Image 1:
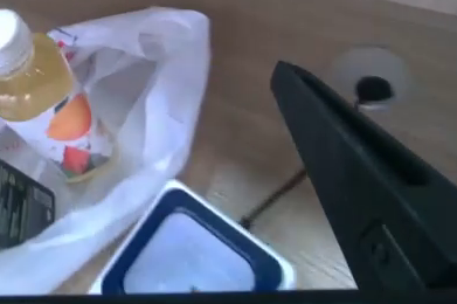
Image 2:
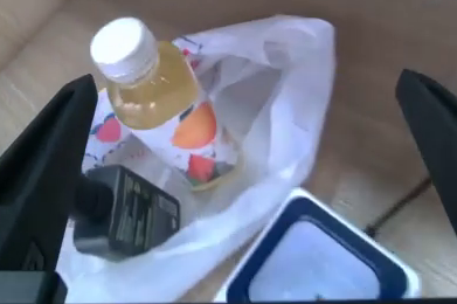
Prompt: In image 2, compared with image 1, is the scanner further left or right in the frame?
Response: right

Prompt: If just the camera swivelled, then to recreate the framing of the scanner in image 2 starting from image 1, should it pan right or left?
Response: left

